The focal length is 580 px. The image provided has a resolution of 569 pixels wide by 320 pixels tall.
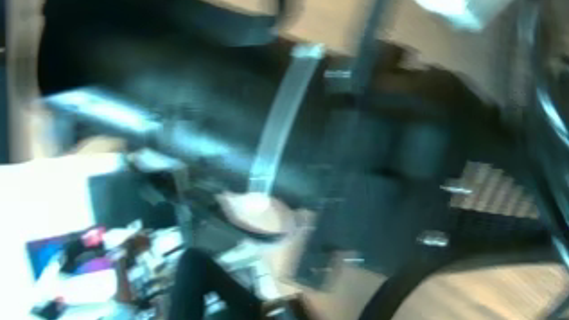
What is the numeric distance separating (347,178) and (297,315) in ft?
1.341

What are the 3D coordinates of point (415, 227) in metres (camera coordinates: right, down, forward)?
(0.038, 0.019, 0.164)

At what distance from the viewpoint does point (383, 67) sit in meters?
0.174

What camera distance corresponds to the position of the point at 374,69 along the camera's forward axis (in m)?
0.171

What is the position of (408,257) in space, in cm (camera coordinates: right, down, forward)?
(3.7, 2.9, 16.9)

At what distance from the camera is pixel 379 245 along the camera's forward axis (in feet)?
0.552

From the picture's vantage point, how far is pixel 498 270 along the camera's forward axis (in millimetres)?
269

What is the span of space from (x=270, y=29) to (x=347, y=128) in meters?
0.048

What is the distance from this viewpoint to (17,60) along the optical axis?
175mm

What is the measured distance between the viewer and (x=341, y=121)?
0.167 metres

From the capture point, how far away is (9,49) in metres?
0.173

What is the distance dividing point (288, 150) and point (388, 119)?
0.035 metres

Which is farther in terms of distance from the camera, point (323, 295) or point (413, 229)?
point (323, 295)

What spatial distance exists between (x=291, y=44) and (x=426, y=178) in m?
0.063

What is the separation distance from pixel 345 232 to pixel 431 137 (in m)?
0.037

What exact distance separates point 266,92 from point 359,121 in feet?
0.113

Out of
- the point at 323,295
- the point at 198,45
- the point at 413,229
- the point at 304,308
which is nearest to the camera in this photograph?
the point at 413,229

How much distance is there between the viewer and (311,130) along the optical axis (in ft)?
0.576

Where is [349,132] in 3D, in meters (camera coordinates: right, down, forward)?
(0.018, -0.008, 0.162)

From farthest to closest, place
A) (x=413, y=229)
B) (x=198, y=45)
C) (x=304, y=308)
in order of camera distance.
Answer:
(x=304, y=308)
(x=198, y=45)
(x=413, y=229)

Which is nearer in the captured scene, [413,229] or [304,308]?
[413,229]

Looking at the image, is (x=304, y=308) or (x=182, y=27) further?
(x=304, y=308)

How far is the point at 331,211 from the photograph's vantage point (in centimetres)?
16.6
